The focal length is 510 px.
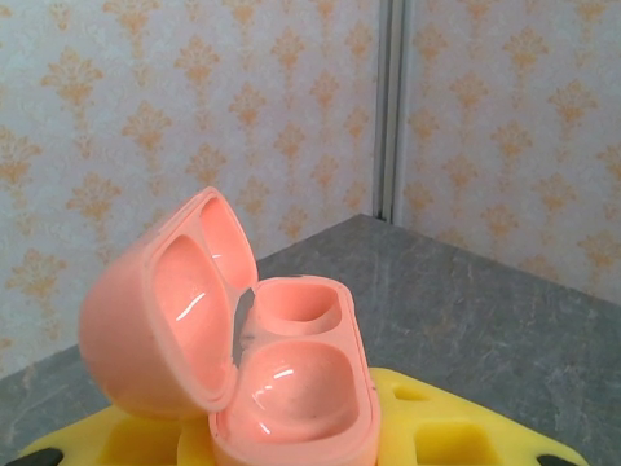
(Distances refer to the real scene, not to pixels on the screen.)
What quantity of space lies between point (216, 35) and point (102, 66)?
0.141 metres

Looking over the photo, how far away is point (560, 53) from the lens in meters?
0.630

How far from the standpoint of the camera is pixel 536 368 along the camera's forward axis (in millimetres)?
527

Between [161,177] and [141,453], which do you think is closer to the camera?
[141,453]

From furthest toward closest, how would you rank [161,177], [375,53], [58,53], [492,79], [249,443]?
[375,53] → [492,79] → [161,177] → [58,53] → [249,443]

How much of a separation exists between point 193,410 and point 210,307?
0.063ft

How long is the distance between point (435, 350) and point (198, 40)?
0.427 m

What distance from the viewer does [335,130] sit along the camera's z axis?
0.768 metres

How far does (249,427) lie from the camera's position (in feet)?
0.217

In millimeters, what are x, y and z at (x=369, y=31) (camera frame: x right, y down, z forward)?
(88, -303, 753)

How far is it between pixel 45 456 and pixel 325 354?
40 millimetres

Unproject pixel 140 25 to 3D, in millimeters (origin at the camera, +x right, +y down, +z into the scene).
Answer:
(-174, -212, 502)

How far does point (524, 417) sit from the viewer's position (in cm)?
46.9

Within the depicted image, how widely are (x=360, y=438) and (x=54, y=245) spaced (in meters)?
0.523

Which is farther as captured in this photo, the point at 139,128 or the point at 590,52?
the point at 590,52

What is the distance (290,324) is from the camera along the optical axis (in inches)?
3.70

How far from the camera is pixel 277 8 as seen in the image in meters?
0.619

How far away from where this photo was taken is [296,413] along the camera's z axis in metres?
0.072

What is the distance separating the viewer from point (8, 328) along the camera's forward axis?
50.1 centimetres

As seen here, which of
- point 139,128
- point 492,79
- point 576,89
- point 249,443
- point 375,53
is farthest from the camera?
point 375,53

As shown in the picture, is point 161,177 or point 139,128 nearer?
point 139,128

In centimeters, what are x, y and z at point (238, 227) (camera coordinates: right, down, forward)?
(-1.5, -0.1, 10.5)

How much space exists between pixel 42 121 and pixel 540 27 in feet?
1.933
